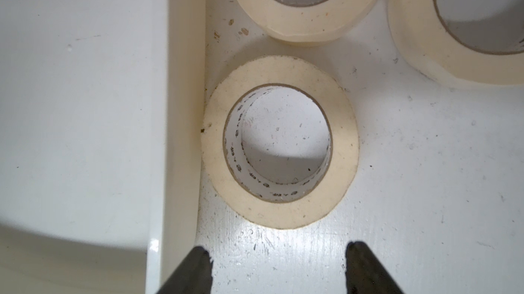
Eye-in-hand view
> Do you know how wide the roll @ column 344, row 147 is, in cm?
11.4 cm
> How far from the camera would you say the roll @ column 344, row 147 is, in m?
0.172 m
